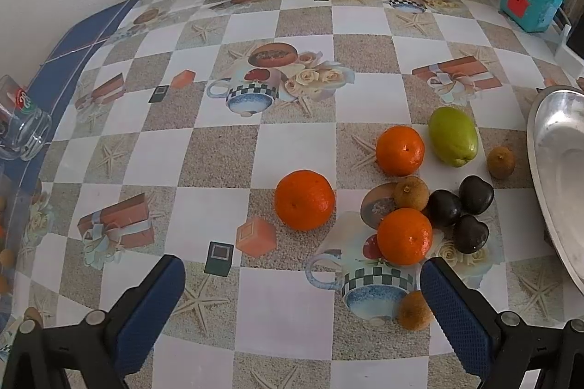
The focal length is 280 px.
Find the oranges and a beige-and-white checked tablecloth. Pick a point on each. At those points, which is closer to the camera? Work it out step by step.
Oranges: at (305, 200), depth ≈ 17.7 cm
Beige-and-white checked tablecloth: at (295, 144), depth ≈ 23.5 cm
Compare the depths: 17.7 < 23.5
Closer to the camera: oranges
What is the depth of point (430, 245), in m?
0.163
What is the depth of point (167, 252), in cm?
20.3
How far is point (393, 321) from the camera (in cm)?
16.5
